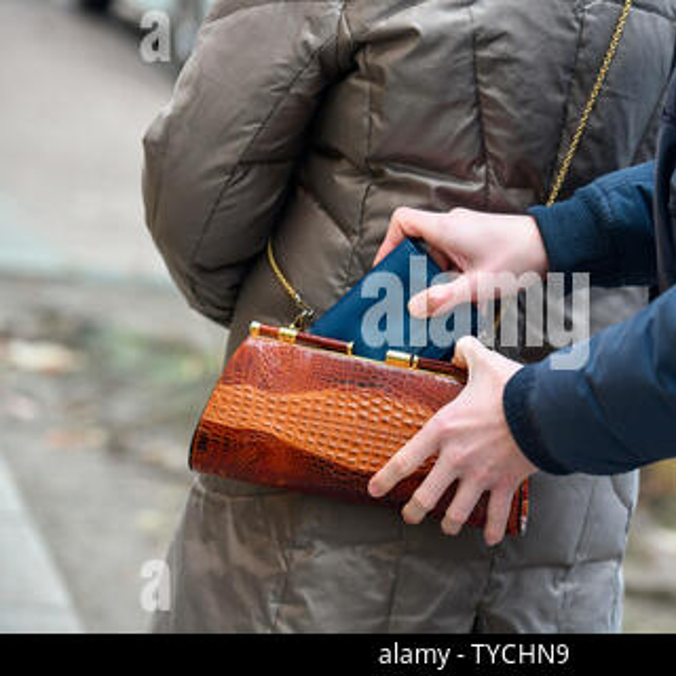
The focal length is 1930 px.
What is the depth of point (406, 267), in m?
1.658
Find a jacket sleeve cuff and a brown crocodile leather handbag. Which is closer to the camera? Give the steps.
Jacket sleeve cuff: pixel (527, 423), depth ≈ 145.4 cm
Brown crocodile leather handbag: pixel (324, 417), depth ≈ 162.0 cm
Compare the depths: 145.4 < 162.0
Closer to the camera: jacket sleeve cuff
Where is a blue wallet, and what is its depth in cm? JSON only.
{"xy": [391, 315], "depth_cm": 167.5}
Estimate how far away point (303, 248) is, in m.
1.755
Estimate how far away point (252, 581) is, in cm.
177.1
